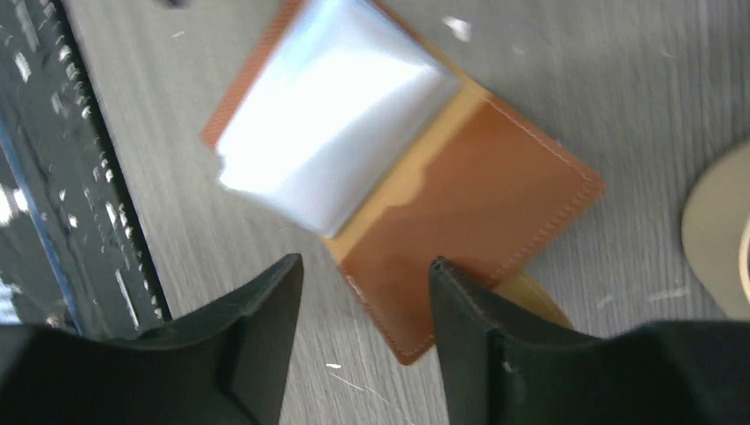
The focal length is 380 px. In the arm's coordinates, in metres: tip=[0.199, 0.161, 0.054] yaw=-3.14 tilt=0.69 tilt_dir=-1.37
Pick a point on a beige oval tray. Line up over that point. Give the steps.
Beige oval tray: pixel (715, 230)
Going straight down, the gripper lands at: (373, 245)
Gap right in the picture ≈ 0.127 m
Gap up in the picture ≈ 0.016 m
Picture right, in the arm's axes = (cos(yaw), sin(yaw)) = (cos(-3.14), sin(-3.14)) = (-1.000, -0.002)
Picture up, in the arm's axes = (-sin(yaw), cos(yaw)) = (0.002, -1.000)
Move = gap right * picture right + gap up * picture up = 0.127 * (-1.000, -0.002) + 0.016 * (0.002, -1.000) = (-0.127, -0.016) m
Target = tip + move = (0.199, 0.161) + (-0.127, -0.016) = (0.072, 0.145) m
Length of the move = sqrt((-0.127)^2 + (-0.016)^2) = 0.128 m
Lined up before moving (within 0.02 m)? 0.128 >= 0.02, so no
